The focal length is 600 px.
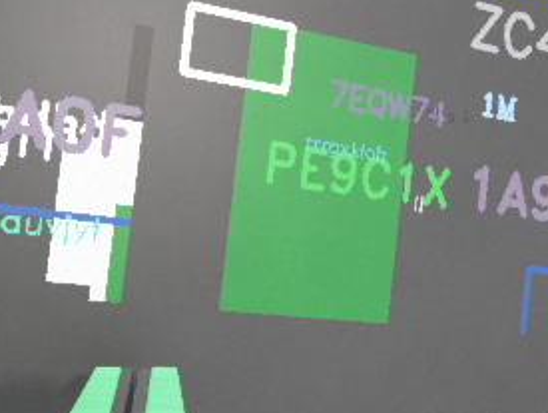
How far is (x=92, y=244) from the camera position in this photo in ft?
0.37

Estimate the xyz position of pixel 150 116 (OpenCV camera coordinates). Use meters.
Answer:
(-0.024, -0.018, 0.117)

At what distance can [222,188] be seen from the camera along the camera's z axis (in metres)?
0.12

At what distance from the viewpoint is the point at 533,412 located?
0.15m

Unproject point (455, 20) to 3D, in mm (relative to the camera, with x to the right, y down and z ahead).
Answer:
(41, -42, 144)

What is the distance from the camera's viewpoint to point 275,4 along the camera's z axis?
0.13m

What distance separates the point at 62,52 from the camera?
4.33 inches

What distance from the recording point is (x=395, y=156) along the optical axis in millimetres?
138

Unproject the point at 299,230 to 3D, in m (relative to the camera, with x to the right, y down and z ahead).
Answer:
(0.005, 0.005, 0.129)

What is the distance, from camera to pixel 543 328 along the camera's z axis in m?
0.15

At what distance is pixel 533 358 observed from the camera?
153mm

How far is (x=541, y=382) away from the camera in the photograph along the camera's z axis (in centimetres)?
15.4
